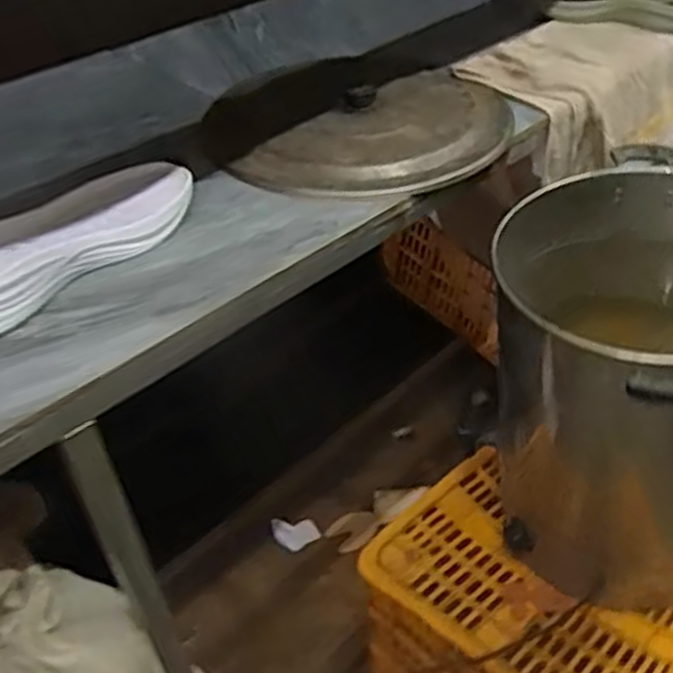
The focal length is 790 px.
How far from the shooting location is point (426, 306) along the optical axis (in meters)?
1.951

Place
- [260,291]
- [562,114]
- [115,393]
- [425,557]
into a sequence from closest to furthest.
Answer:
1. [115,393]
2. [260,291]
3. [562,114]
4. [425,557]

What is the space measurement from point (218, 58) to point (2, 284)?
0.723 m

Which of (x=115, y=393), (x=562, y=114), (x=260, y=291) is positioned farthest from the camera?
(x=562, y=114)

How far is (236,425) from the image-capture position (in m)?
1.858

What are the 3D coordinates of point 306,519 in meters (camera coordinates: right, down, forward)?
(-0.059, 0.405, 1.761)

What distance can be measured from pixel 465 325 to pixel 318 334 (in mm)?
362

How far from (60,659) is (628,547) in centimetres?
71.0

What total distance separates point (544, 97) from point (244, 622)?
1.154 m

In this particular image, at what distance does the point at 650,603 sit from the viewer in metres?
1.045

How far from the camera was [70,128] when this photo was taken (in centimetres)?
108.0

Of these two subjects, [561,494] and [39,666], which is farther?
[561,494]

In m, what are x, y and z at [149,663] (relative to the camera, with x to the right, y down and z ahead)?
(-0.207, 0.371, 0.928)

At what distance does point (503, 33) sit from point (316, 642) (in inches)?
46.81

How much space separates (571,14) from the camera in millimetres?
1256

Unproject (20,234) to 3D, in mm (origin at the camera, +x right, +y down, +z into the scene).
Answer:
(-310, -101, 842)

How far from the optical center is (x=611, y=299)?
1132 millimetres

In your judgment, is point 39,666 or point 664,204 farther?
point 664,204

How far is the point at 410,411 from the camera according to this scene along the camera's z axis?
184.9 cm

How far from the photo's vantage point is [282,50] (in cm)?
135.7

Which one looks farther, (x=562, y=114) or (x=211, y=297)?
(x=562, y=114)

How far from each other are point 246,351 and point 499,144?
3.109ft

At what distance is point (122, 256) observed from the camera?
0.838 metres
